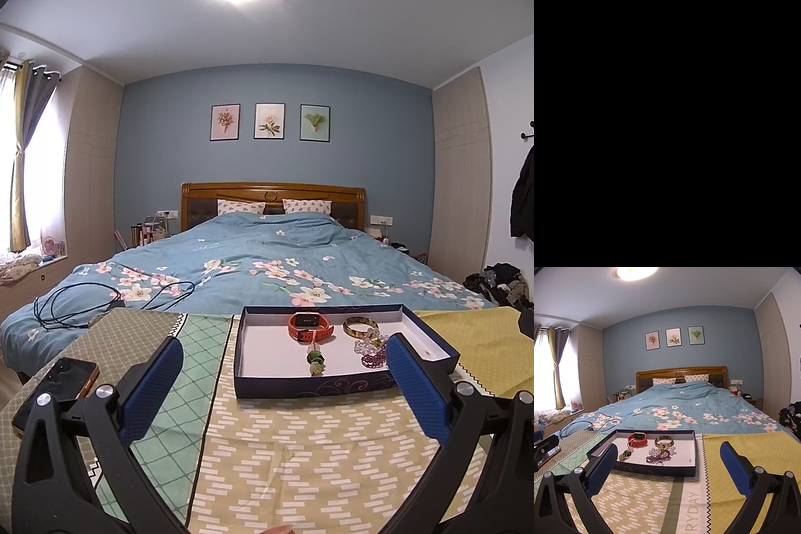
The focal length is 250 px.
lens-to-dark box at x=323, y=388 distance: 25.4 cm
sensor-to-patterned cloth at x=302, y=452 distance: 18.3 cm
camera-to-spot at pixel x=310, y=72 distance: 205.2 cm
